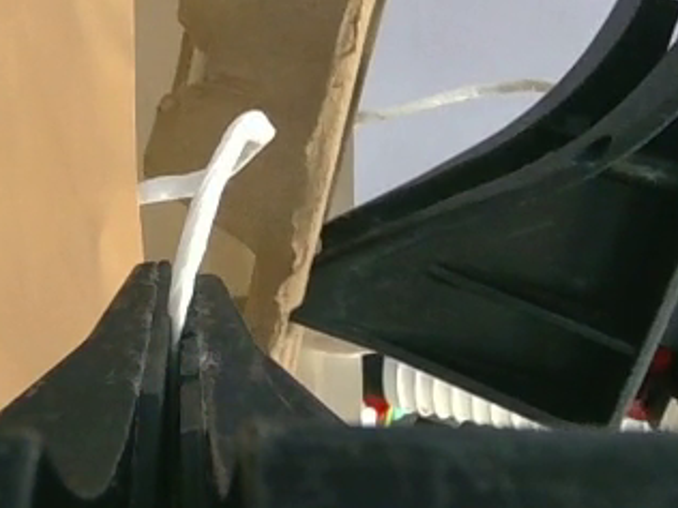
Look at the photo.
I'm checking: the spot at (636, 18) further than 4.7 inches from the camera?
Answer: Yes
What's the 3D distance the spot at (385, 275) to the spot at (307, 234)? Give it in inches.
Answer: 1.3
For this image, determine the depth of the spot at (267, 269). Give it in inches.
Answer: 8.2
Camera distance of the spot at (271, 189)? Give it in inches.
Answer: 8.0
